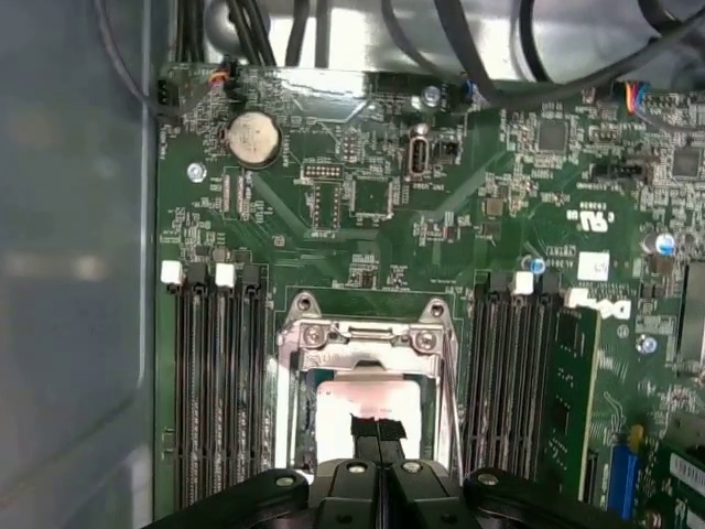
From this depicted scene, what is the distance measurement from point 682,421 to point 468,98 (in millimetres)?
148

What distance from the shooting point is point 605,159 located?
183 millimetres

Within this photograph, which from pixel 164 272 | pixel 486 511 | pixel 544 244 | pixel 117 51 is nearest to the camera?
pixel 486 511

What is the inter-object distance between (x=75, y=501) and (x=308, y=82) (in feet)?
0.565

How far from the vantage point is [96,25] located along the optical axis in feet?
0.449

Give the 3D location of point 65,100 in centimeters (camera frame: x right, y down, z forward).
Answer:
(-8.2, -4.9, 12.4)

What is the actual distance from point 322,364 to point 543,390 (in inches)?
3.78

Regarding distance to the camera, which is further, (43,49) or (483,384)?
(483,384)

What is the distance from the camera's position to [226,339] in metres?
0.184

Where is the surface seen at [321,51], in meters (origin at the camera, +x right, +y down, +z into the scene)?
(-0.013, -0.097, 0.192)

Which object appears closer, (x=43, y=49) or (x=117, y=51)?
(x=43, y=49)

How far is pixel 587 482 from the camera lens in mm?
191

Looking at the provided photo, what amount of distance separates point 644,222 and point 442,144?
9.5 cm

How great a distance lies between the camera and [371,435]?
0.143 meters

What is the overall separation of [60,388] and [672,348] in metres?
0.237

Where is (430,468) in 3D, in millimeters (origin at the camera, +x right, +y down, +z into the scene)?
(20, 50, 111)

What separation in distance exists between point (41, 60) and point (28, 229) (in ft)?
0.147

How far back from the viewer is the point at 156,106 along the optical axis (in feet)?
0.520

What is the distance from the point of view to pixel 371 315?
18.7 centimetres

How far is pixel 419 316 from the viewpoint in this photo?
18.7 centimetres

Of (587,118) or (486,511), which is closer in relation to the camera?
(486,511)

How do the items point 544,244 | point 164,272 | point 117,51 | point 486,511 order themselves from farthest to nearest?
point 544,244
point 164,272
point 117,51
point 486,511

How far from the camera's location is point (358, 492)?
3.79 inches
